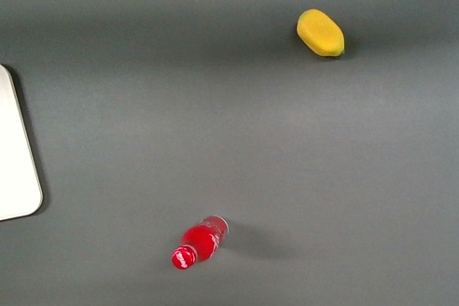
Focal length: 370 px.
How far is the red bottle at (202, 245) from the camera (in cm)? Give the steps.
True size ≈ 4.8 cm
Edge pixels: (187, 230), (211, 255)
Apparent size = √((211 − 187)² + (255 − 230)²) = 35 px
Depth = focal length × true size / apparent size = 370 × 4.8 / 35 = 50.7 cm
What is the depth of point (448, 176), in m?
0.60
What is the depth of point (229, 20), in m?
0.57
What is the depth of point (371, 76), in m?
0.58
